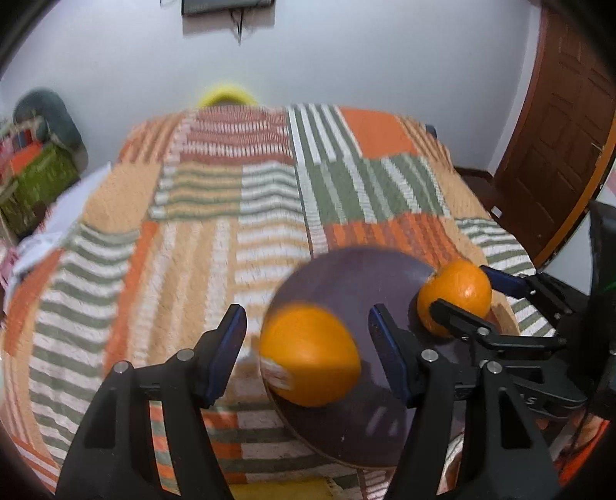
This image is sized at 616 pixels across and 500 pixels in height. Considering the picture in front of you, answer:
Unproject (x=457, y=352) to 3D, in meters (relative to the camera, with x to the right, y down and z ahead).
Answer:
(0.129, 0.091, 0.162)

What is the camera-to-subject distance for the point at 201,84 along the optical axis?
0.828 m

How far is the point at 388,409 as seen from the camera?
13.6 cm

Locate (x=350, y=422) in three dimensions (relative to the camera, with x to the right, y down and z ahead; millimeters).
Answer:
(28, 118, 127)

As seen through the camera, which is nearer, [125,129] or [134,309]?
[134,309]

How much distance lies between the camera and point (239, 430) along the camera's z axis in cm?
11.9

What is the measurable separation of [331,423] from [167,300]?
6.41 inches

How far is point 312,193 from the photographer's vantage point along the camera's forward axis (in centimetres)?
30.0

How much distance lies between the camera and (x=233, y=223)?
247 millimetres

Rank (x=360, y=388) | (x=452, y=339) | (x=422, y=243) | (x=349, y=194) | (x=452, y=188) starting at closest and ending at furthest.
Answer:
(x=360, y=388) → (x=452, y=339) → (x=422, y=243) → (x=349, y=194) → (x=452, y=188)

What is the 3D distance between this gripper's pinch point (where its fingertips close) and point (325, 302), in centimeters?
5.7

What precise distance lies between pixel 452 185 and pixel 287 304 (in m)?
0.352

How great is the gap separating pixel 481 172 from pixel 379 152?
1.974m

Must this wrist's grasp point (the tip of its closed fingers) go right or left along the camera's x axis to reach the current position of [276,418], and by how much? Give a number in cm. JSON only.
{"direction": "left", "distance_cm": 2.1}

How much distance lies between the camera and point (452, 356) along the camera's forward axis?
159 millimetres

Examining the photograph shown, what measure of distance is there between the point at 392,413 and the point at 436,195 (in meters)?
0.292

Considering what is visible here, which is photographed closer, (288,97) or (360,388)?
(360,388)

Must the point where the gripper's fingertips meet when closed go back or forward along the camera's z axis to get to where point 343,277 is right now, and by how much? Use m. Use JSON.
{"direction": "forward", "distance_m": 0.070}

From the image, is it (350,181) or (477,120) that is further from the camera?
(477,120)

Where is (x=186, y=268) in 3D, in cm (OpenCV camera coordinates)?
(-11.6, 1.9, 20.4)

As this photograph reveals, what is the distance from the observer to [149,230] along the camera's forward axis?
222mm

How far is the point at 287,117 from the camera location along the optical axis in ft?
1.331

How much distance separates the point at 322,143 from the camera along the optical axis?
364 mm

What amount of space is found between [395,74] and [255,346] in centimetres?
137.6

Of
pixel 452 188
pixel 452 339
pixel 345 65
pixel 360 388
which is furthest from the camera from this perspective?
pixel 345 65

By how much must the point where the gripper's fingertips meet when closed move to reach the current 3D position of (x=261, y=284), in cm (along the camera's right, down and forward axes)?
(-4.1, -0.4, 7.0)

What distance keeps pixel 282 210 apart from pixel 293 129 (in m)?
0.210
